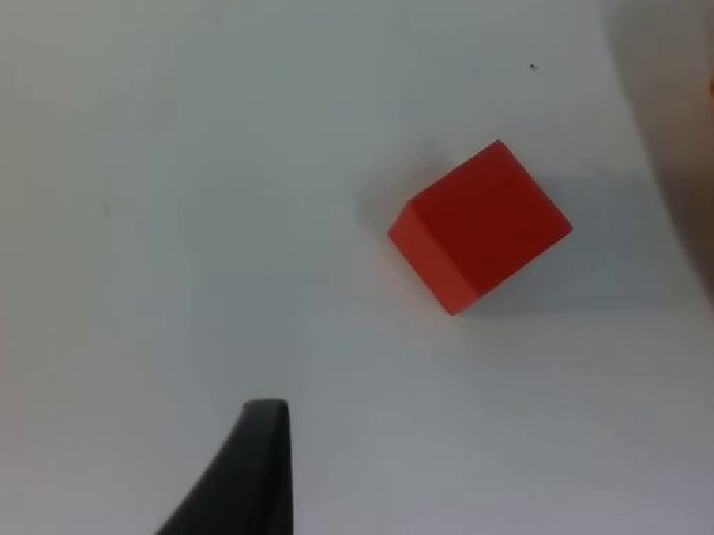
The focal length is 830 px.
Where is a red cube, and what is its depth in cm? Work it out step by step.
Pixel: (481, 226)
Edges: (414, 271), (535, 183)
Size in the image = sqrt((535 - 414)**2 + (271 - 183)**2) = 150 px
Real size ~ 6.5 cm
Distance = focal length * real size / size in the image = 830 * 6.5 / 150 = 36.0 cm
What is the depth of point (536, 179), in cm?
39.3
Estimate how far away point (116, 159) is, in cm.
37.9
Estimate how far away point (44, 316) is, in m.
0.355
